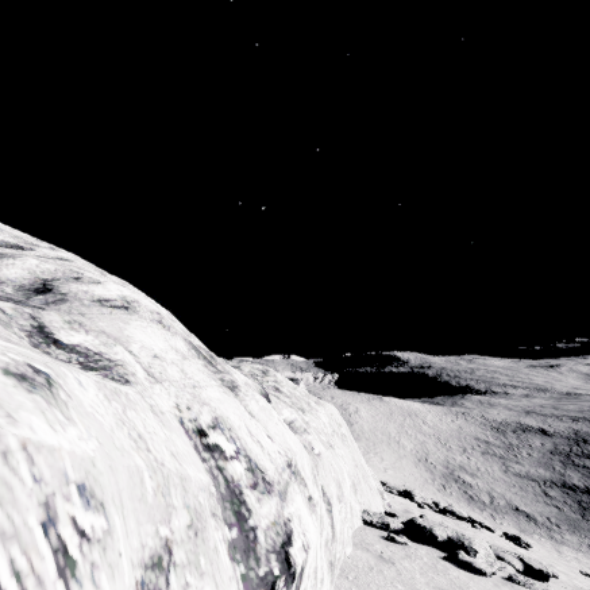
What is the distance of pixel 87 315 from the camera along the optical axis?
14.7 ft

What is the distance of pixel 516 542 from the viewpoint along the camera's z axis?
18887 mm

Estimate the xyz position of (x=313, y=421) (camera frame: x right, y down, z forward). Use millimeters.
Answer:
(474, 2697, 9438)

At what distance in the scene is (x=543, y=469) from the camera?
224 feet

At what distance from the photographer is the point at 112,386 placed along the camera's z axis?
3151mm

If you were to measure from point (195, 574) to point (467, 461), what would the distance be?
77842 mm

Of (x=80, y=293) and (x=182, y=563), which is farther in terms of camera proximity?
(x=80, y=293)

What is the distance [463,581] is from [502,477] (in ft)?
221

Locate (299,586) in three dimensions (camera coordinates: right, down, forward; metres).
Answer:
(0.07, 2.45, 3.83)

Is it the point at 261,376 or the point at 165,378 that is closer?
the point at 165,378

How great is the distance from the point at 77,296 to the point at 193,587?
3.08m

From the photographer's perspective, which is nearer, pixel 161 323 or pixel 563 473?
pixel 161 323

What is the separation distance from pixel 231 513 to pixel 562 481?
256 feet

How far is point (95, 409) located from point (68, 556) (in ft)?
3.29

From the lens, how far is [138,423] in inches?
120

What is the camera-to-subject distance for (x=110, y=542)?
2.12 m

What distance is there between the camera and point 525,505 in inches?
2235

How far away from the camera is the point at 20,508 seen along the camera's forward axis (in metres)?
1.75

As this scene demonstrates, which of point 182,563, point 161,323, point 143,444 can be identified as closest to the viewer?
point 182,563

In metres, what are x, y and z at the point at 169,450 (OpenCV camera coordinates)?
(-0.82, 1.04, 3.14)

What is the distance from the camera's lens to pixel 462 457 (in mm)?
71571

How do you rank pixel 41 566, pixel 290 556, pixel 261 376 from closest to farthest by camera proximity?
pixel 41 566 → pixel 290 556 → pixel 261 376

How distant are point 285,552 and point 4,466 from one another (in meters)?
2.62
